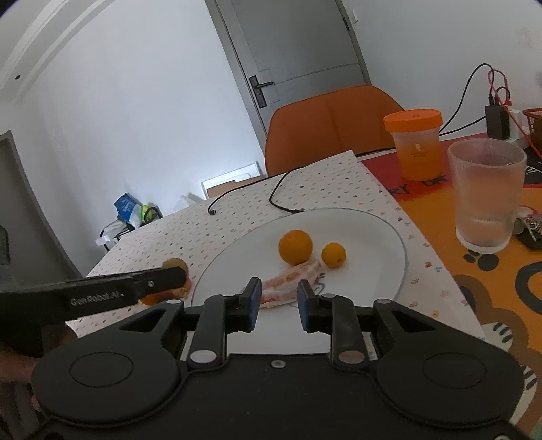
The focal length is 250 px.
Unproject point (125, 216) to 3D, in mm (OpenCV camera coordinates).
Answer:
(-1258, -61, 1806)

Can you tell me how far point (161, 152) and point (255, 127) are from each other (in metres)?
0.780

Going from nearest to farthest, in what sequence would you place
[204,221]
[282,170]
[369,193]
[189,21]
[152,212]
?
[369,193] < [204,221] < [282,170] < [189,21] < [152,212]

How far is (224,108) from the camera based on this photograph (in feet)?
5.424

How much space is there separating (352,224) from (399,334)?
0.223 metres

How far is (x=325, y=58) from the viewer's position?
1460mm

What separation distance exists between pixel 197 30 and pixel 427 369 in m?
2.037

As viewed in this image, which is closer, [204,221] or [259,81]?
[204,221]

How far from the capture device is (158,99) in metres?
1.598

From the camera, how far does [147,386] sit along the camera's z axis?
41 mm

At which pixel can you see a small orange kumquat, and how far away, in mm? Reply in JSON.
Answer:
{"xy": [334, 255], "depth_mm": 254}

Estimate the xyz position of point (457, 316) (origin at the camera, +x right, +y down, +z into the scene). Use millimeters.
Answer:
(144, 75, 157)

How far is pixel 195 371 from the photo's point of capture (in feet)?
0.164

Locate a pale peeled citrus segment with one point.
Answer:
[293, 283]

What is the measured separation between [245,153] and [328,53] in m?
0.958

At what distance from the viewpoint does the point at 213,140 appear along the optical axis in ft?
5.801

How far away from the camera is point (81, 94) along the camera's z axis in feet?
4.904

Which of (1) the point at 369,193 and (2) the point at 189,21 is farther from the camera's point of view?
(2) the point at 189,21

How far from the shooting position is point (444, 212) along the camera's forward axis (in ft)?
0.942
